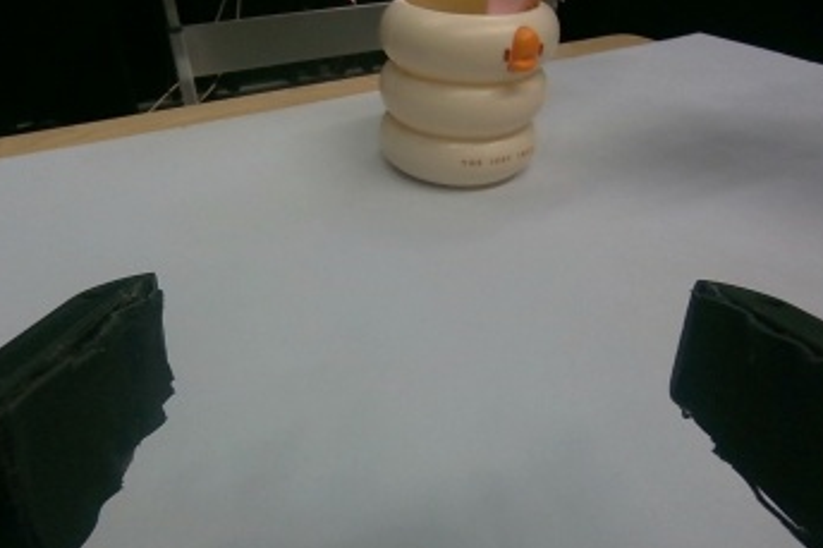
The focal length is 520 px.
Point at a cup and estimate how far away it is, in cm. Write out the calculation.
Position in the image: (470, 92)
Edges: (381, 89), (544, 89)
Size in the image = 544 − 381 = 163 px
Actual size ≈ 9.5 cm
Depth = focal length × actual size ÷ size in the image = 520 × 9.5 ÷ 163 = 30.3 cm
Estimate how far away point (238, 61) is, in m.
1.70
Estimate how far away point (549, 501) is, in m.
0.17
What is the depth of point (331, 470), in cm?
17.8
